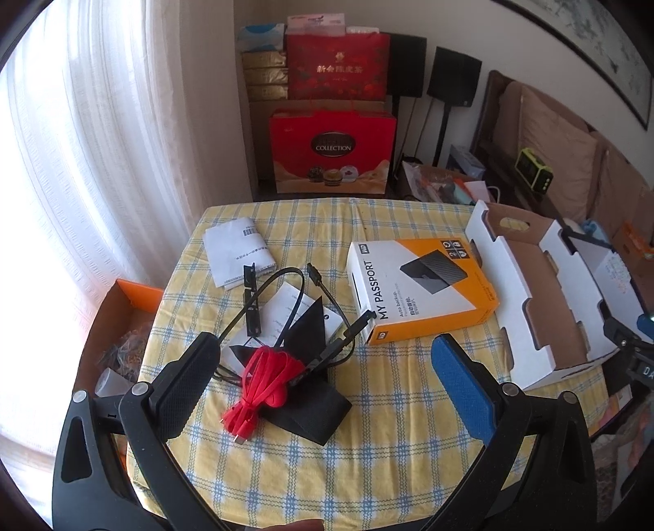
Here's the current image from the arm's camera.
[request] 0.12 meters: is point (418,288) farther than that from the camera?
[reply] Yes
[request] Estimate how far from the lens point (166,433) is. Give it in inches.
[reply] Around 2.1 inches
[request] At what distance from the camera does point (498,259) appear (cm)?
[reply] Around 25.1 centimeters
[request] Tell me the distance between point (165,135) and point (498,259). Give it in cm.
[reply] Around 47.4 centimeters
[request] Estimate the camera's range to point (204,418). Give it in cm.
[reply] Around 17.4 centimeters
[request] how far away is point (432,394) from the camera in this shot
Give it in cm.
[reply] Around 19.4 centimeters
